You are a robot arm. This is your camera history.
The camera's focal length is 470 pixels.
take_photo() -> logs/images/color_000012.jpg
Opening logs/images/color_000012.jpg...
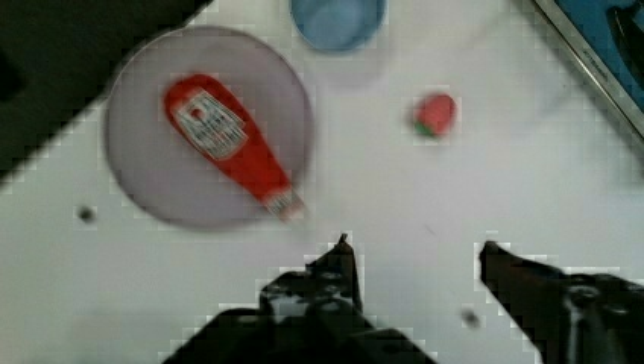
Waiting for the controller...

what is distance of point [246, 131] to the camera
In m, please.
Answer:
0.524 metres
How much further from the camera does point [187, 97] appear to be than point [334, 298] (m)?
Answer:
0.402 metres
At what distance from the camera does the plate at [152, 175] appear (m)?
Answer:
0.547 metres
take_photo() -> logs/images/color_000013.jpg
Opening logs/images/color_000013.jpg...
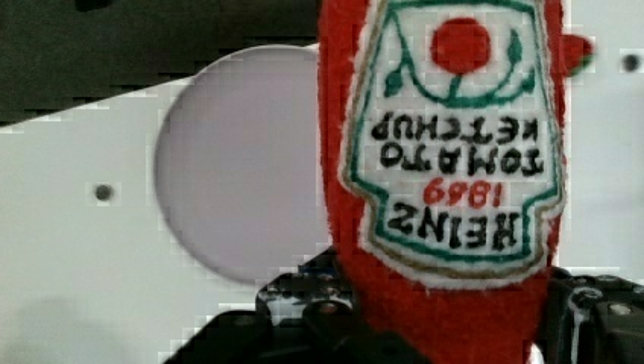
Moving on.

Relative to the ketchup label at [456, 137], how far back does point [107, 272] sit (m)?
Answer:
0.365 metres
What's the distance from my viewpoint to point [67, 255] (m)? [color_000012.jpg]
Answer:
0.559 metres
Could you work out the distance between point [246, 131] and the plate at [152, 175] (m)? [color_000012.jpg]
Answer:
0.126 metres
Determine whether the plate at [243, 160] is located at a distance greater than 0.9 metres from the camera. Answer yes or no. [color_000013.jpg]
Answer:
no
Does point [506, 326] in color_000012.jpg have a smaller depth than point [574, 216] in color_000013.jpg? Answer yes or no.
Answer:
no
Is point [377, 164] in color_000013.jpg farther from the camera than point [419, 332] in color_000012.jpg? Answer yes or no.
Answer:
no
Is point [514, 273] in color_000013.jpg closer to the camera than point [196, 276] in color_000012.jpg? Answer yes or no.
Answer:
yes
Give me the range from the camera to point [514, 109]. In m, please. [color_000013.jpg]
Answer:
0.110 metres
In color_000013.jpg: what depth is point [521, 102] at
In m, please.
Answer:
0.110 metres
